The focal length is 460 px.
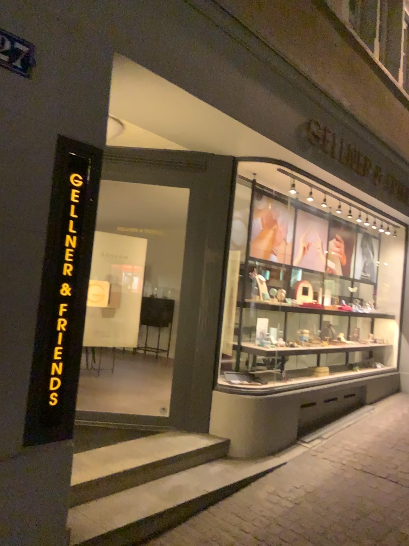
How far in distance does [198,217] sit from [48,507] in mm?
2475

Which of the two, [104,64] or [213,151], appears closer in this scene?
[104,64]

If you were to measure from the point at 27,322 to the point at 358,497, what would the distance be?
2.56 m

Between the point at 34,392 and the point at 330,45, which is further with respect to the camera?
the point at 330,45

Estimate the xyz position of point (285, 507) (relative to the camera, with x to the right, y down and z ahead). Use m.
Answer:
(0.54, 1.58, 3.00)

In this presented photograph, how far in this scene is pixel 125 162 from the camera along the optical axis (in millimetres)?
3857

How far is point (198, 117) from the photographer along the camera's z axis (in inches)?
122

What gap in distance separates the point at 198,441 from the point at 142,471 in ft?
1.89

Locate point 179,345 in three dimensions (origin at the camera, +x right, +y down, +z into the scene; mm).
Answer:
(-208, 656, 3826)

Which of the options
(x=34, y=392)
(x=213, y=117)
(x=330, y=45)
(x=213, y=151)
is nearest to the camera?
(x=34, y=392)

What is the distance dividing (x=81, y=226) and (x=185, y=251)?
1.78 metres

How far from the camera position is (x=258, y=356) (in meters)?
4.43

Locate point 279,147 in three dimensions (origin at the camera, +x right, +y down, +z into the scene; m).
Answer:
(0.59, -0.94, 3.59)

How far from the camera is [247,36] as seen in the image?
316 cm

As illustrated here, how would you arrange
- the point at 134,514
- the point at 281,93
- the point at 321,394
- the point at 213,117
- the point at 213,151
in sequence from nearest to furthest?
the point at 134,514 → the point at 213,117 → the point at 281,93 → the point at 213,151 → the point at 321,394

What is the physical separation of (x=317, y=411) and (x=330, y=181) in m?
2.27

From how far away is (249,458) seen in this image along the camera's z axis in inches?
143

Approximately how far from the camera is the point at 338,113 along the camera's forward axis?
426cm

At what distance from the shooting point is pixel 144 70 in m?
2.55

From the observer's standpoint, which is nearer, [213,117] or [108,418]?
[213,117]

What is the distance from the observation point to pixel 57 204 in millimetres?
2123

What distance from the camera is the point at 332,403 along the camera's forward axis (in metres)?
4.76

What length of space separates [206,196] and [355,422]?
9.14 ft
